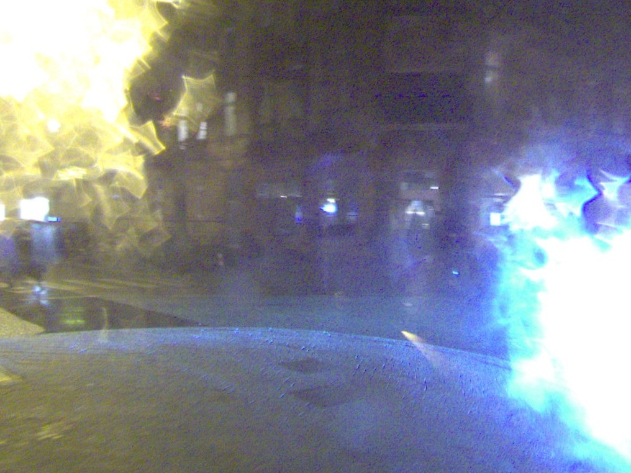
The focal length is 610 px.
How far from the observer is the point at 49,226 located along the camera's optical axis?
29.8m

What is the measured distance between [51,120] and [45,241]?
72.9ft

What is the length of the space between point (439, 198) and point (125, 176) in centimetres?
2235

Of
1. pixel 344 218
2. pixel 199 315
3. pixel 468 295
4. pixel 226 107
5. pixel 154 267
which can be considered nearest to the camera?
pixel 199 315

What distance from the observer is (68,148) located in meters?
45.0

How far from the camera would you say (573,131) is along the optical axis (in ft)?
84.7

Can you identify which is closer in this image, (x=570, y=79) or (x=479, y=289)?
(x=479, y=289)

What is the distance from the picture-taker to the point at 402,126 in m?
20.7

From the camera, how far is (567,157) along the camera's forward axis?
25.7m

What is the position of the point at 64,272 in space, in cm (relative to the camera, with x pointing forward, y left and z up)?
(1669, 694, -97)

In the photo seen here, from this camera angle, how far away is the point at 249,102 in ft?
87.1

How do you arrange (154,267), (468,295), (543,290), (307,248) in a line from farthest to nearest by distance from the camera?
(307,248), (154,267), (543,290), (468,295)

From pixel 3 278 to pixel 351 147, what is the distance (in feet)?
39.6

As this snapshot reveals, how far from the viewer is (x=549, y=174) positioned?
24.7 meters

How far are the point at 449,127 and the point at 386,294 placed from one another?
960 cm

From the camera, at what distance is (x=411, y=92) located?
65.2 feet

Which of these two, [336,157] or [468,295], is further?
[336,157]

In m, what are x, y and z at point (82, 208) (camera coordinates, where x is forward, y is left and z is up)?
(42.16, 16.32, 1.90)

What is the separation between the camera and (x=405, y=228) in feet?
80.2

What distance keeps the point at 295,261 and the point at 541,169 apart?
36.2ft

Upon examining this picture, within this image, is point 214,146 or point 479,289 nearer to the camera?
point 479,289

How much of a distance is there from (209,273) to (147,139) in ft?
64.4

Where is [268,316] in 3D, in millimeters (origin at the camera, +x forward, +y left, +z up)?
(9351, 723, -1166)
